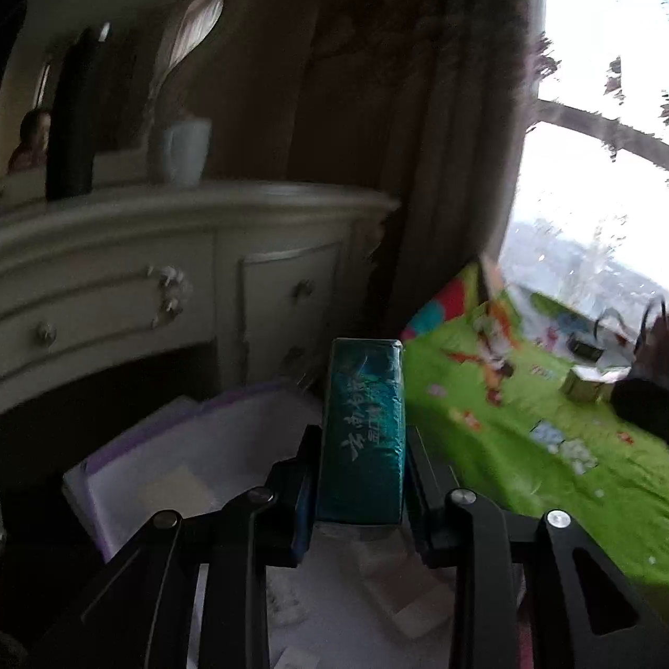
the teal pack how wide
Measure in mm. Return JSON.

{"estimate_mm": 26}

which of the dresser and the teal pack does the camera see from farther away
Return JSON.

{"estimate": "dresser"}

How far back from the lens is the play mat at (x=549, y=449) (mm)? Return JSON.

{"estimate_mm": 316}

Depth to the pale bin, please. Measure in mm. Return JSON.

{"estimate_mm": 297}

